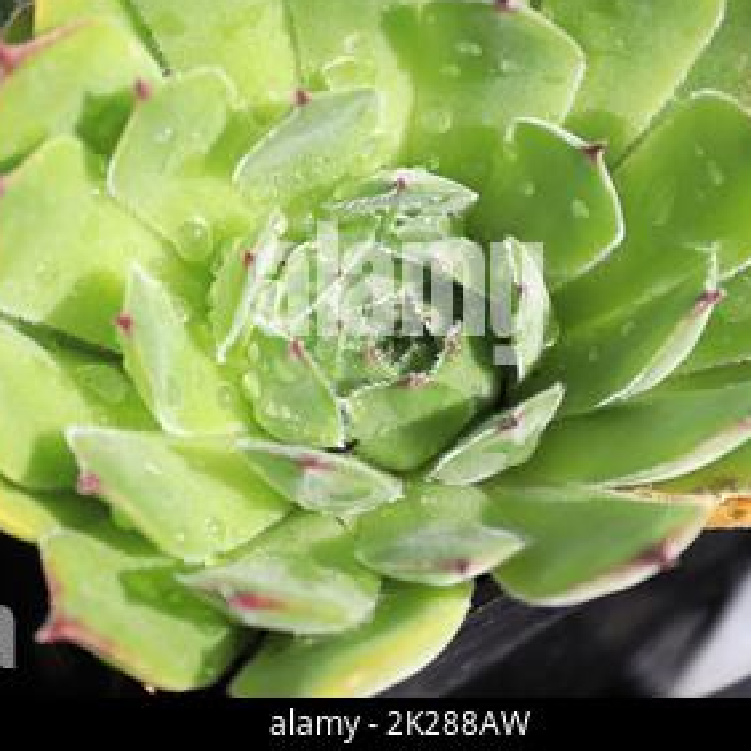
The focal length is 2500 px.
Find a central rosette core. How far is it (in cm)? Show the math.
Pixel: (379, 320)
Edges: (219, 347), (547, 294)
Size in the image = √((547 - 219)² + (347 - 294)²) = 332 px
Real size ≈ 2.4 cm
Distance from the camera = focal length · real size / size in the image = 2500 · 2.4 / 332 = 18.1 cm
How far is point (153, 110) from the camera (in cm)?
17.6
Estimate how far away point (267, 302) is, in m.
0.18
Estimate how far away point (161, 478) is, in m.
0.17
